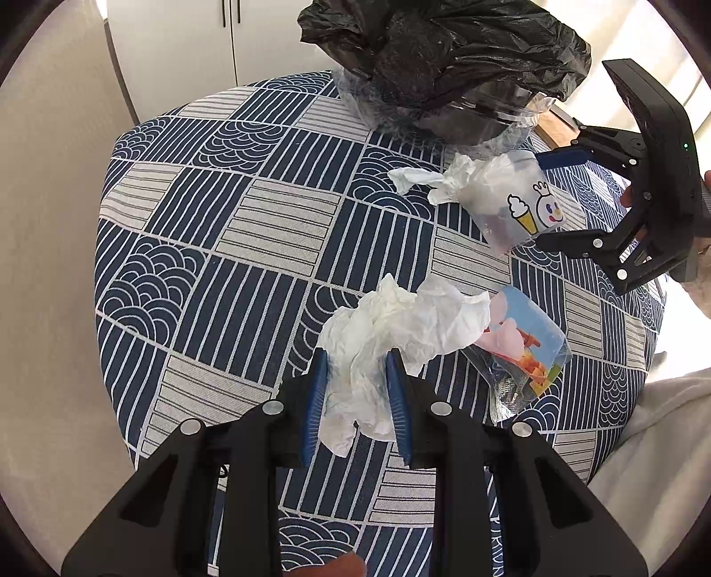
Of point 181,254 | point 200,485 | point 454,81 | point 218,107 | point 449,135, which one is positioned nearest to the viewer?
point 200,485

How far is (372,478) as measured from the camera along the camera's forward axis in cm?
13.6

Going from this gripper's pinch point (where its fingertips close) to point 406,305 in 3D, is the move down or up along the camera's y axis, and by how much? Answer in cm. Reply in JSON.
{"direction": "up", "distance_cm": 2.6}

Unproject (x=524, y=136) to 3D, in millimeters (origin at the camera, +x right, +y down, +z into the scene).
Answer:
(175, -157, 210)

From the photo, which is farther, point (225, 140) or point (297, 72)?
point (297, 72)

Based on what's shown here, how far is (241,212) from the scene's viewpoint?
0.186 m

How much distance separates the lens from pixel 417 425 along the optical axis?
69 mm

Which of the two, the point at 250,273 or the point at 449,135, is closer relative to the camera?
the point at 250,273

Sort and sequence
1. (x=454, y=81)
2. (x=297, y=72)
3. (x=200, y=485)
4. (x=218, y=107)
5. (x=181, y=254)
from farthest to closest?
1. (x=297, y=72)
2. (x=218, y=107)
3. (x=181, y=254)
4. (x=454, y=81)
5. (x=200, y=485)

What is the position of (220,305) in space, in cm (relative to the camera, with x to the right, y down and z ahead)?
(-8.6, 1.1, 16.0)

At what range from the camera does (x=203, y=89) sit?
85.8 centimetres

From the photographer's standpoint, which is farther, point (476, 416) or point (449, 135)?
point (449, 135)

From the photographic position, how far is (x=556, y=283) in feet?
0.697

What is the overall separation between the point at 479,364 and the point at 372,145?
0.209 metres

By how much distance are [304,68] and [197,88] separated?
534 mm

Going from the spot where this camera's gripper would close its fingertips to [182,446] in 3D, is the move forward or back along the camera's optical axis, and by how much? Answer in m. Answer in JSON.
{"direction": "back", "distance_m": 0.078}

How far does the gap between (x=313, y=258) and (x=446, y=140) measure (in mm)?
161

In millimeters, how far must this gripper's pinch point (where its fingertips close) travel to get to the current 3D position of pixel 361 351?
7

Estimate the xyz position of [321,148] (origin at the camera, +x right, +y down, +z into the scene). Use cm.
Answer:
(-3.0, -12.5, 22.1)

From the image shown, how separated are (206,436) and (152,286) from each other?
14.4cm

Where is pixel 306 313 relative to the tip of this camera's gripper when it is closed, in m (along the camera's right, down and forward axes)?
(-0.030, -0.019, 0.037)

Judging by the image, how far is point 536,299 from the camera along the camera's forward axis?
7.81 inches

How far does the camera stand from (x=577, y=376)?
0.181 m

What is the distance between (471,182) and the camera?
0.184 metres

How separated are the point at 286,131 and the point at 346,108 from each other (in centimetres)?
7.8

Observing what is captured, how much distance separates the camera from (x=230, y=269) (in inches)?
6.68

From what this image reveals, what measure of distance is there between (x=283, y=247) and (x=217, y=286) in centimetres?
5.3
